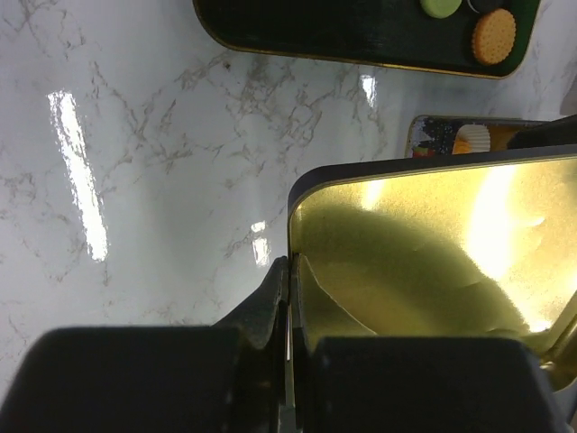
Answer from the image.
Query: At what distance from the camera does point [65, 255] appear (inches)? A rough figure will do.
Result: 10 in
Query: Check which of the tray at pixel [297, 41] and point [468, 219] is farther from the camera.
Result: the tray at pixel [297, 41]
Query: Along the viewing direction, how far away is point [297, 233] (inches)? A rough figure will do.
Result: 5 in
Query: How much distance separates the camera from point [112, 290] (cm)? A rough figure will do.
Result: 28 cm
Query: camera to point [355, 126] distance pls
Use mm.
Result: 319 mm
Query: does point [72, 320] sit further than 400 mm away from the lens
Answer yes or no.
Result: no
